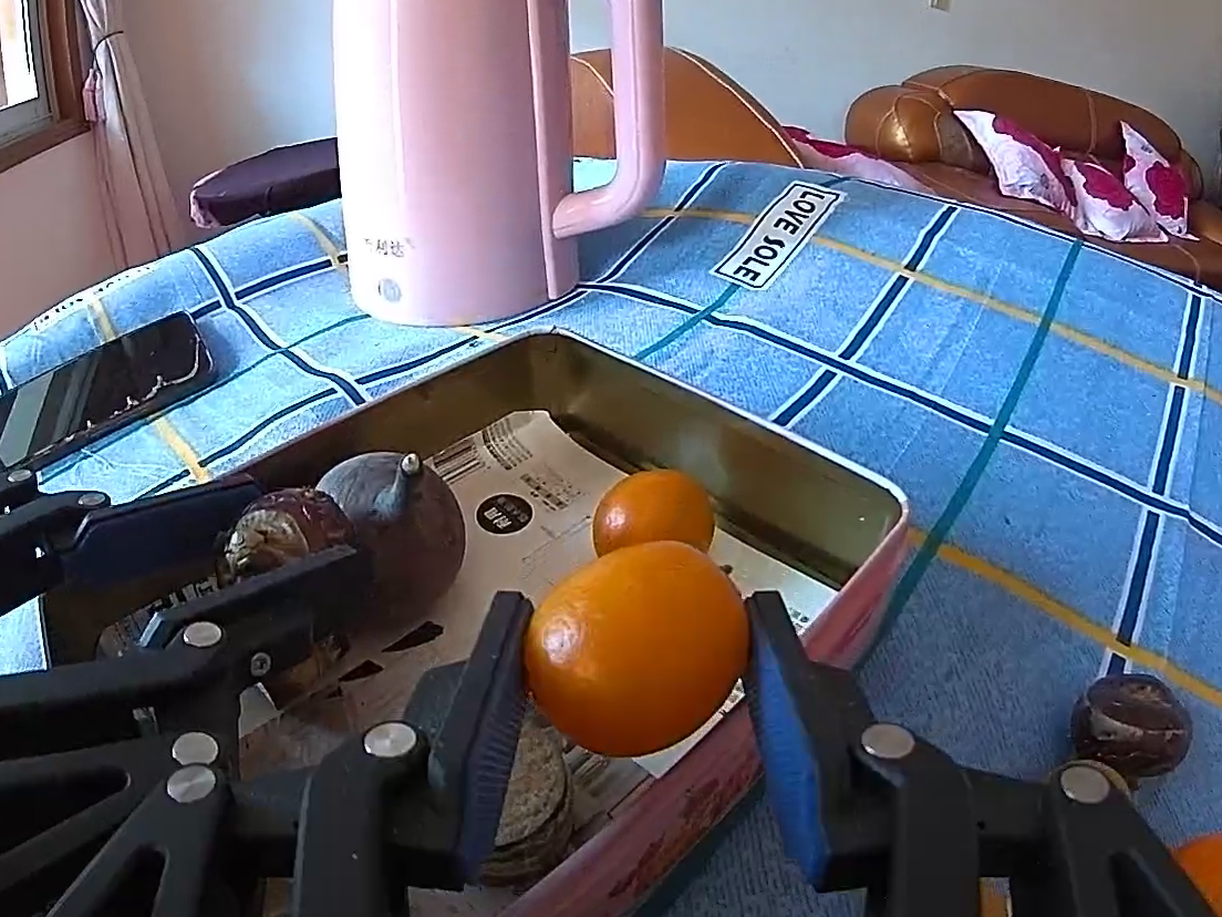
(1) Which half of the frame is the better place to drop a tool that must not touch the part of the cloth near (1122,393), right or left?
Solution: left
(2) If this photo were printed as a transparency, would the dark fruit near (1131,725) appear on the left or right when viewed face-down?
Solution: left
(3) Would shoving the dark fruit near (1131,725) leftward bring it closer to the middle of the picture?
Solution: yes
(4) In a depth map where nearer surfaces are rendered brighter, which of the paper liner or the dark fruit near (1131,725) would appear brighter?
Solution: the dark fruit
